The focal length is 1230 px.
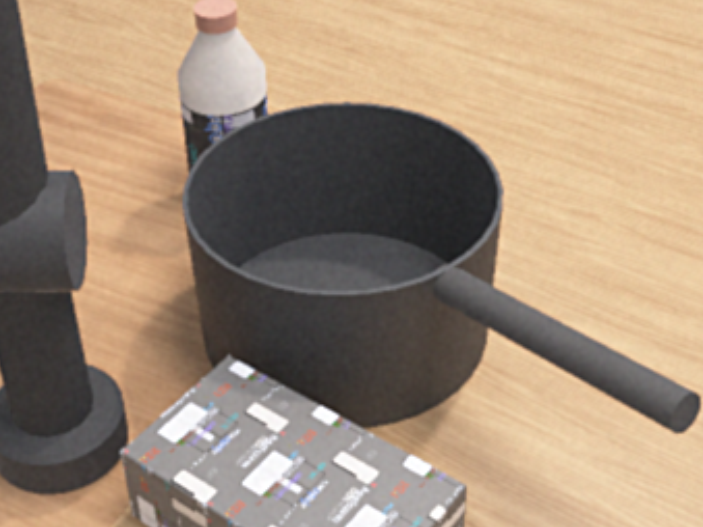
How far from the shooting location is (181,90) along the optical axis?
865 millimetres

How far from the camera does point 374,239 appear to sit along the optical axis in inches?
35.67

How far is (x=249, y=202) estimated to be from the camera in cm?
86.1

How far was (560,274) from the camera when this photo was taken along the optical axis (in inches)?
34.68

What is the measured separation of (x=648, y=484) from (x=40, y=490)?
35.9cm

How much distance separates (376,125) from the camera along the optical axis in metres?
0.850

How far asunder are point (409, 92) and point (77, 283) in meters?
0.488

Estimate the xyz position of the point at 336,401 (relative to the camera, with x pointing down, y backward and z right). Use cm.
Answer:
(8.4, -75.2, -0.9)

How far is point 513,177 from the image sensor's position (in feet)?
3.184

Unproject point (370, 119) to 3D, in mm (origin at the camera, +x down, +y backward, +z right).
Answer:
(-100, -848, 13)

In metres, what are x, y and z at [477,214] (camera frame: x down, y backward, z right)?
(-0.033, -0.824, 0.084)

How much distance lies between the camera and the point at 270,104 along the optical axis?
105.6 cm

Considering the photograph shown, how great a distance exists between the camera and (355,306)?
0.699m

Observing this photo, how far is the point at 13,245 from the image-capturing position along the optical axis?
619 millimetres
